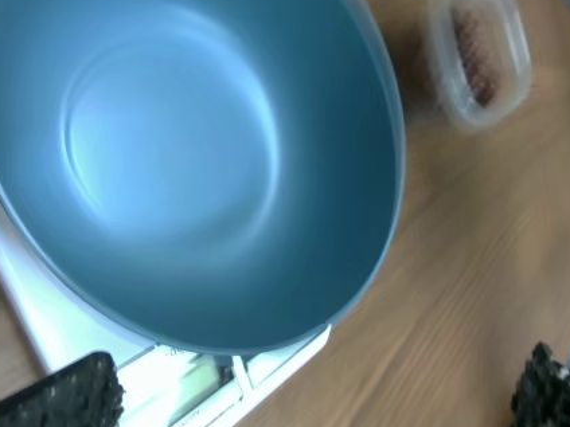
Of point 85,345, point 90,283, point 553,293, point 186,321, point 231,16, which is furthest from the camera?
point 553,293

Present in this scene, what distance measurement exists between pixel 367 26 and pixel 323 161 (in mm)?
68

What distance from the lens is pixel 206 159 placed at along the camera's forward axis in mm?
214

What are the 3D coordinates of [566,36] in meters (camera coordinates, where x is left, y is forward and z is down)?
(-0.492, 0.720, -0.310)

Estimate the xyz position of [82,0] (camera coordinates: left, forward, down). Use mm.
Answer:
(71, 162, -75)

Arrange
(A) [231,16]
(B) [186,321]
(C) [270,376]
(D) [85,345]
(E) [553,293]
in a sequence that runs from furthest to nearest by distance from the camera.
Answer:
(E) [553,293], (C) [270,376], (A) [231,16], (D) [85,345], (B) [186,321]

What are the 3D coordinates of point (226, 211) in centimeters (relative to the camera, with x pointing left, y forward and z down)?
(2.8, 21.7, -0.1)

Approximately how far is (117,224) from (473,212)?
0.388 metres

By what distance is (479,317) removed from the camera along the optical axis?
444 millimetres

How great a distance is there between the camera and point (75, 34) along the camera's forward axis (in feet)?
0.549

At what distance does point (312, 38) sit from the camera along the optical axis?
8.29 inches

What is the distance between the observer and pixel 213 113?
219 mm

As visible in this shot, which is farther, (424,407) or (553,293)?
(553,293)

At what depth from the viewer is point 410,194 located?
38.5 cm

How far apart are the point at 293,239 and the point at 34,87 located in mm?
121

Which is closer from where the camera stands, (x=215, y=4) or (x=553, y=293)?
(x=215, y=4)

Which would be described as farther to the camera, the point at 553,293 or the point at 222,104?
the point at 553,293

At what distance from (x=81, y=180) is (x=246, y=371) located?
0.130 metres

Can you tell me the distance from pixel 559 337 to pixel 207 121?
614 mm

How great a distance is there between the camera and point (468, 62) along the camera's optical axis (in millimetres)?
381

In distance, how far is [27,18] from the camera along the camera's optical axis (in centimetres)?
14.2

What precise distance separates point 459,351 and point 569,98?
572 mm

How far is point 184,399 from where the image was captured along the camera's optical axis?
21.4 centimetres
